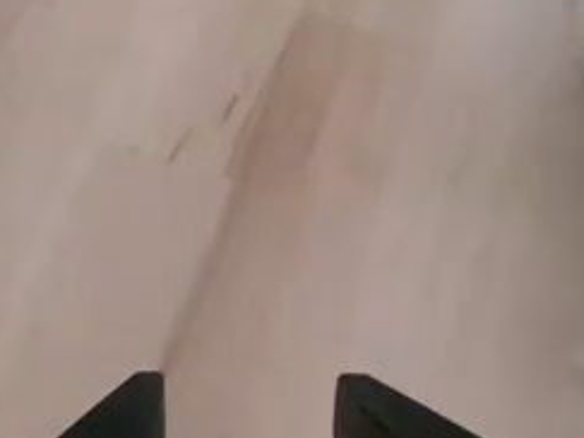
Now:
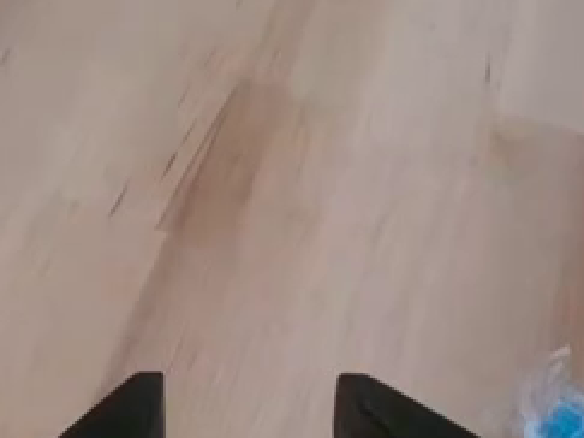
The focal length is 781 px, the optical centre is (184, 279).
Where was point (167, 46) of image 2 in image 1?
out of view
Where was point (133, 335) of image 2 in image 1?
[200, 290]
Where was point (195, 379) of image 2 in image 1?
[267, 336]
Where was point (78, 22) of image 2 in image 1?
out of view
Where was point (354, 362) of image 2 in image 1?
[435, 313]
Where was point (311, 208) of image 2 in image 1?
[383, 152]
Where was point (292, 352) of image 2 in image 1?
[368, 307]
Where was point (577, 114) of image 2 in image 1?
out of view
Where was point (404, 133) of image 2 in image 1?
[482, 70]
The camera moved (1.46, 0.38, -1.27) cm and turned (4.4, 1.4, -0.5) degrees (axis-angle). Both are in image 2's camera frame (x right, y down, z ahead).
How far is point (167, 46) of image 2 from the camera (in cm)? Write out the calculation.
Match in image 1: out of view, so can't triangulate
Depth: about 30.1 cm
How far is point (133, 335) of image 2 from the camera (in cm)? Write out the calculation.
Match in image 1: (200, 290)
Lens distortion: small
With the camera's turn undone = (200, 290) rotated by (-4.4, -1.4, 0.5) degrees = (181, 350)
Shift in x = 181 - 133 = 48 px
Pixels from centre = 181 - 184 = -3 px
Depth = (focal length * move right - pixels from centre * move ahead) / shift = (781 * 1.46 - (-3) * (-1.27)) / 48 = (1140.26 - 3.81) / 48 = 1136.45 / 48 = 23.7 cm
